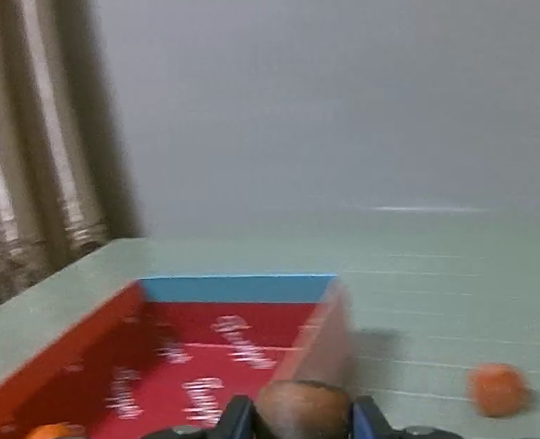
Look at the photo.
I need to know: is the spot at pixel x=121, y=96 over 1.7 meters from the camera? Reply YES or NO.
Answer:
NO
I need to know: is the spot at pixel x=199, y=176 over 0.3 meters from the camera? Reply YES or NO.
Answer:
YES
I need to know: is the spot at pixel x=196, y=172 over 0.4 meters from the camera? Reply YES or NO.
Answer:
YES
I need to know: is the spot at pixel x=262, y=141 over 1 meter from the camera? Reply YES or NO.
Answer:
NO
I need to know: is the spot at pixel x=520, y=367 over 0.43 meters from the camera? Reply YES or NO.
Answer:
NO
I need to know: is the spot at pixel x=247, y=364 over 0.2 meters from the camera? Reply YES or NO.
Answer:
YES
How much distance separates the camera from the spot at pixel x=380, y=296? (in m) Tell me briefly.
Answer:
That's 0.428 meters.
